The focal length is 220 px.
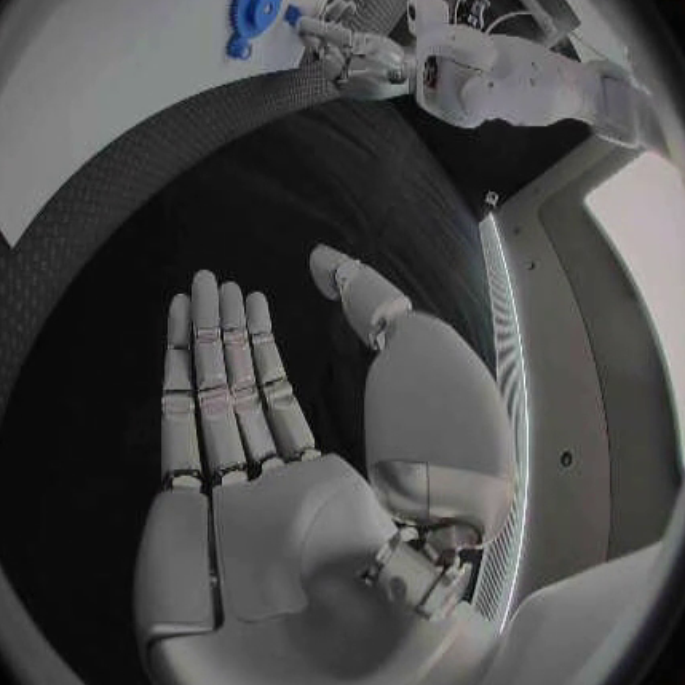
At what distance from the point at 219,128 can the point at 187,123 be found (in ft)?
0.215

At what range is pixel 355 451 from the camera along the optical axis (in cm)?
64.3

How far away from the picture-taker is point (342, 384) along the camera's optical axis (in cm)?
68.8

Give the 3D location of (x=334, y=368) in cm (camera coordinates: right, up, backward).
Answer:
(-2.5, -6.5, -68.9)

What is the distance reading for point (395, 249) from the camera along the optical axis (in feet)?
3.657

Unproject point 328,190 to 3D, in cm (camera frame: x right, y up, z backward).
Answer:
(-5.9, 57.8, -92.7)

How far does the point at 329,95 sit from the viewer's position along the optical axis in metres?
0.412

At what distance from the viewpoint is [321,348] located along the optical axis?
2.233ft

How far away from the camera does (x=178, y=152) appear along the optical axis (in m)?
0.161

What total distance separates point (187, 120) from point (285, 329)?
505 mm

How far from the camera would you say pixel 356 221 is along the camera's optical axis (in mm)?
984

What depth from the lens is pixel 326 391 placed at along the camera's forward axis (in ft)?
2.125

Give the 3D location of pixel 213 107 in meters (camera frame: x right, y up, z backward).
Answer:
(-0.144, 0.219, -0.161)

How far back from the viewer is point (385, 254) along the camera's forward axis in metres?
1.047
